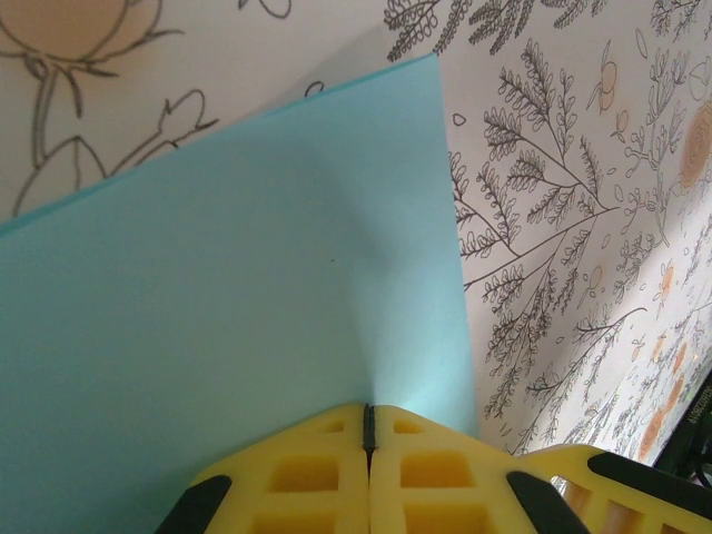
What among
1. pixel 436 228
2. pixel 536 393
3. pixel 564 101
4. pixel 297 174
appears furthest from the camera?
pixel 536 393

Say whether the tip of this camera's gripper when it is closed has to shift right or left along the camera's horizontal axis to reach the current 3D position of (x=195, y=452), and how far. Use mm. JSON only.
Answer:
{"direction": "left", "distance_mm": 28}

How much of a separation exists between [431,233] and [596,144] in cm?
7.7

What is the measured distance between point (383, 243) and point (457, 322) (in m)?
0.036

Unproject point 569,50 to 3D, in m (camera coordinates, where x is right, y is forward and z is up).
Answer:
(0.053, 0.109, 0.055)

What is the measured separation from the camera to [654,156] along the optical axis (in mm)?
166

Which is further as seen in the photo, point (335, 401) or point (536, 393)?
point (536, 393)

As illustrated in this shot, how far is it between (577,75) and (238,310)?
4.25 inches

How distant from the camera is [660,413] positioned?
0.982 ft

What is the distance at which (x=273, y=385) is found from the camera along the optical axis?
0.076 meters

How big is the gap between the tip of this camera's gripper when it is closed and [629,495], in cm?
6.5

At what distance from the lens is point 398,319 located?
9.3 centimetres

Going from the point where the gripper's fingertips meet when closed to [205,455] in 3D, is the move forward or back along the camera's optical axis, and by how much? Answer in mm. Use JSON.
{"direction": "back", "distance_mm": 23}

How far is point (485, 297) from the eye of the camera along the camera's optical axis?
11.4 cm

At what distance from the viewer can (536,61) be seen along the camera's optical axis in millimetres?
102

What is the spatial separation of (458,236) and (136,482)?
0.078 m

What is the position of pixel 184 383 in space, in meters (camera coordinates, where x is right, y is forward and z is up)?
(-0.027, 0.065, -0.017)

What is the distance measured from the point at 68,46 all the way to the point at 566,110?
0.372 feet

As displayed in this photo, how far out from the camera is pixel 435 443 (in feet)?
0.236

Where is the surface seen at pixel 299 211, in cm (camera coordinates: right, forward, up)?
(-1.0, 7.1, 0.9)

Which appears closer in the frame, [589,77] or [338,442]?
[338,442]

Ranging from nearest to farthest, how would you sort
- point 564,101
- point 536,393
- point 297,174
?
point 297,174 → point 564,101 → point 536,393

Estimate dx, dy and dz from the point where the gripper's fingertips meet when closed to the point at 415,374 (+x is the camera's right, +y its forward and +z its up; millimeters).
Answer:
(11, 8, 9)

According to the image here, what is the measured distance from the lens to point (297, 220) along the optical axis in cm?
7.1

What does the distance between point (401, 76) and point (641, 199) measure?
0.139m

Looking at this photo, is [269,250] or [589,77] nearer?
[269,250]

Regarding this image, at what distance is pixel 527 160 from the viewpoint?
11.1cm
